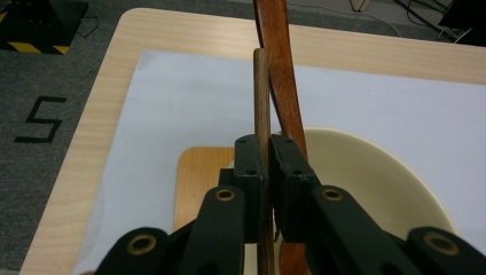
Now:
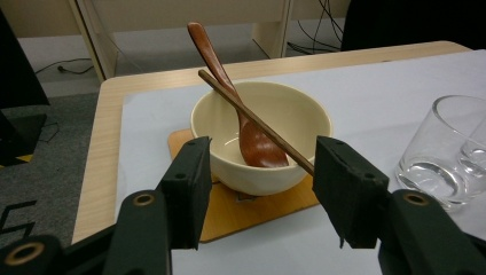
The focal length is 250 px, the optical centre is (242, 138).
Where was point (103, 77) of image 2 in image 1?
out of view
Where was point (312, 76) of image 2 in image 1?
[423, 90]
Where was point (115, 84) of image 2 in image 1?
[139, 20]
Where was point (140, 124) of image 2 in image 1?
[149, 114]
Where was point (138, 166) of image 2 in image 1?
[125, 197]
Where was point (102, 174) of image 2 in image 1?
[81, 181]
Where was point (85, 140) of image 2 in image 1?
hidden
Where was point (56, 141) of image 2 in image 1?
[93, 38]
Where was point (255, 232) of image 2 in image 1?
out of view
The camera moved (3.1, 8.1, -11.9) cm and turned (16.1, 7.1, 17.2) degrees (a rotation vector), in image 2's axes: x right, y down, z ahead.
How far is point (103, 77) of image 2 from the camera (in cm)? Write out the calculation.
In image 1: out of view, so can't triangulate
Depth by eye: about 154.6 cm
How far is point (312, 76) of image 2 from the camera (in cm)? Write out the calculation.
In image 1: (423, 90)
Lens distortion: small
With the camera's turn undone = (423, 90) rotated by (-16.1, -7.1, -17.2) degrees = (365, 119)
Disparity in x = 365 - 312 = 53 px
Pixels from centre = 365 - 242 = 123 px
Depth = (focal length * move right - pixels from centre * move ahead) / disparity = (250 * 3.1 - 123 * (-11.9)) / 53 = (775 - (-1463.7)) / 53 = 2238.7 / 53 = 42.2 cm
